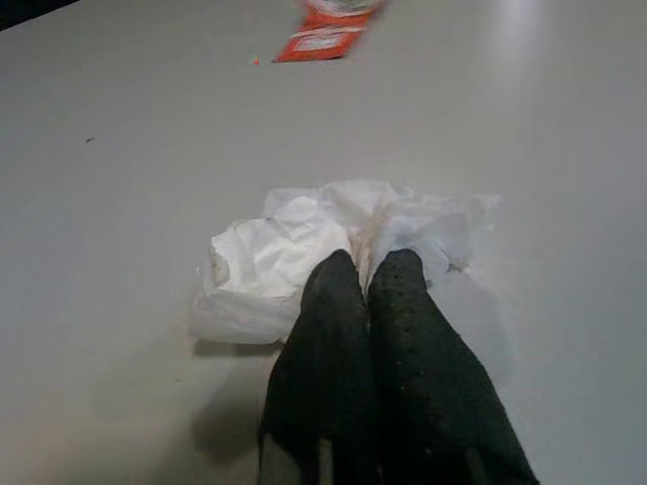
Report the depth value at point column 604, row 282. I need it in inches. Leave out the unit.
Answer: 4.4
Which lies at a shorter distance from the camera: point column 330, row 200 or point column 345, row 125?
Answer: point column 330, row 200
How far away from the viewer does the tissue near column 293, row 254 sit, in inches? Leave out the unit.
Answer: 4.5
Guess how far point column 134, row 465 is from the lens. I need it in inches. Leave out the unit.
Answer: 3.9
